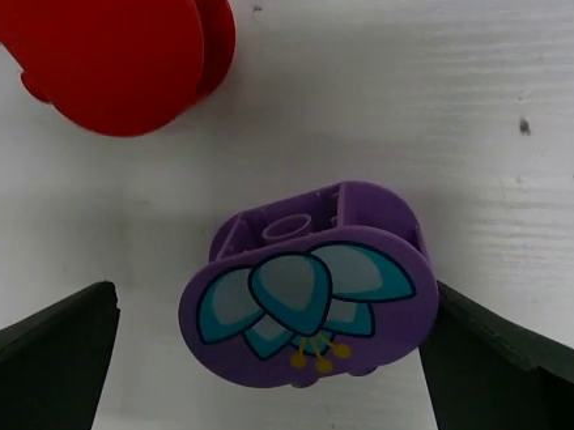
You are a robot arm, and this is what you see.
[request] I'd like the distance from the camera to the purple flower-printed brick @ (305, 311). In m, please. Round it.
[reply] 0.12
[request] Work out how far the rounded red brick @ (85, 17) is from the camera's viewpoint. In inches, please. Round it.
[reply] 4
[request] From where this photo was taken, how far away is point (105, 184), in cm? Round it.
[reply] 15
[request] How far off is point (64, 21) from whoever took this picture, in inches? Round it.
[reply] 4
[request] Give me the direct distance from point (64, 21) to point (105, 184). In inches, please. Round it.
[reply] 2
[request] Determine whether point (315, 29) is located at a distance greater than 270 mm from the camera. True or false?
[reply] false
